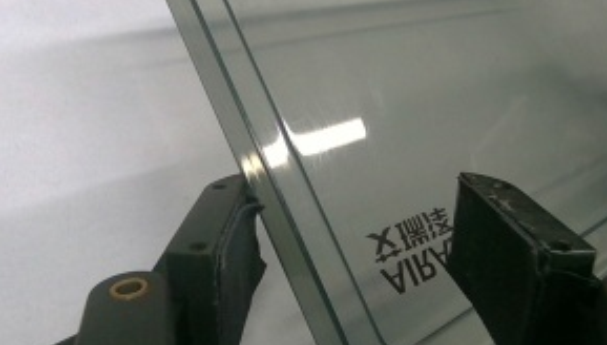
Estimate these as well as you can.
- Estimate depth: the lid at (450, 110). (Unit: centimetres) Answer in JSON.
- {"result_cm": 16.9}
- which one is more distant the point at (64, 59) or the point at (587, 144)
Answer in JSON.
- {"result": "point at (587, 144)"}
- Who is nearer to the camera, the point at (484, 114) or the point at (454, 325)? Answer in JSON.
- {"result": "point at (454, 325)"}
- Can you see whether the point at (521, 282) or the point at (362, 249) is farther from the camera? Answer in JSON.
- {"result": "point at (362, 249)"}
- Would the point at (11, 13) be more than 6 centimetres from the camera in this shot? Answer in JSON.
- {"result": true}
